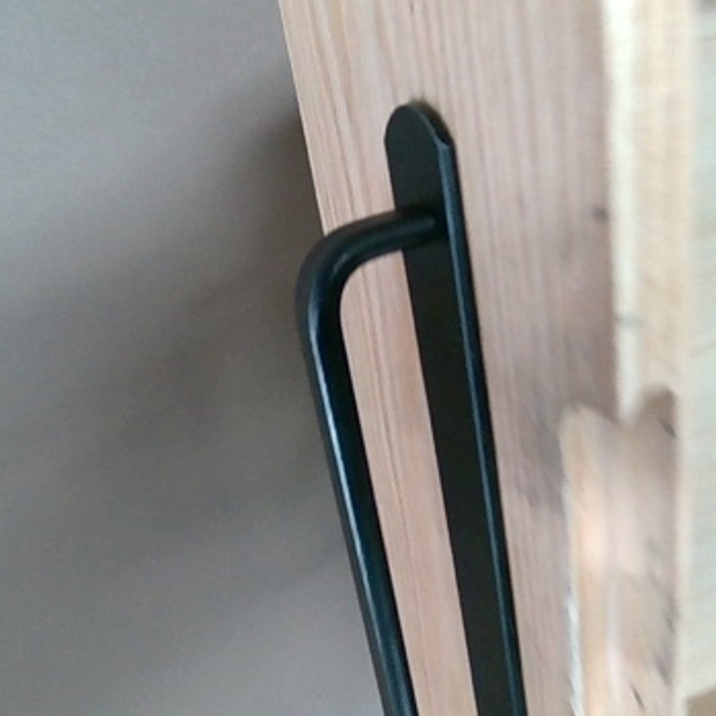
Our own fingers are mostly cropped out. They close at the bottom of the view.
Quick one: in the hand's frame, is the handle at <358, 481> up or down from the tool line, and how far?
Up: 3.8 cm.
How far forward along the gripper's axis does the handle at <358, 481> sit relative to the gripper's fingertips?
4.5 cm.
